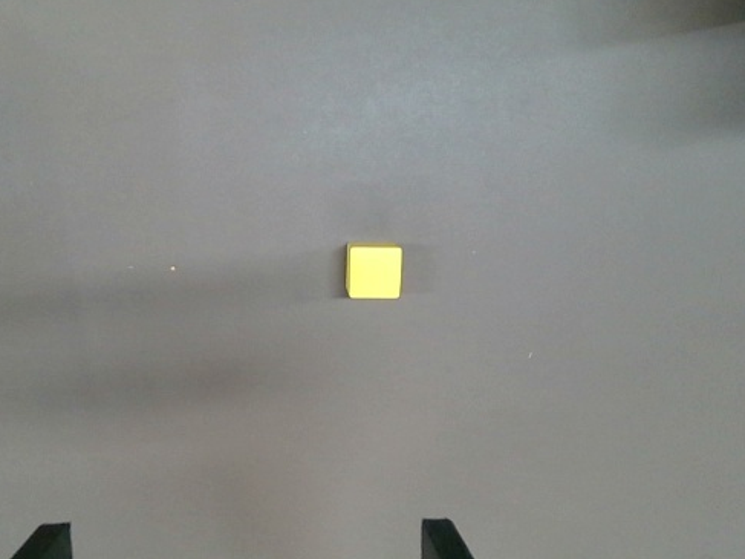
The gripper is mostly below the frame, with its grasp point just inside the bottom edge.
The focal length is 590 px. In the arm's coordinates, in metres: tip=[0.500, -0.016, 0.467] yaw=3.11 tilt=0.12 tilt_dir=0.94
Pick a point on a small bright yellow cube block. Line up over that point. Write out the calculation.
Small bright yellow cube block: at (372, 261)
Going straight down, the gripper lands at: (301, 278)
Error right in the image ≈ 0.069 m
Error up in the image ≈ 0.023 m
Image right, in the arm's axes = (cos(yaw), sin(yaw)) = (cos(3.11), sin(3.11)) = (-1.000, 0.032)
Image up, in the arm's axes = (-sin(yaw), cos(yaw)) = (-0.032, -1.000)
Move = error right × image right + error up × image up = 0.069 × (-1.000, 0.032) + 0.023 × (-0.032, -1.000) = (-0.070, -0.021) m
New position = tip + move = (0.500, -0.016) + (-0.070, -0.021) = (0.430, -0.037) m
Distance to move = √((-0.070)² + (-0.021)²) = 0.073 m
Lined up before moving (within 0.02 m)? 0.073 ≥ 0.02, so no
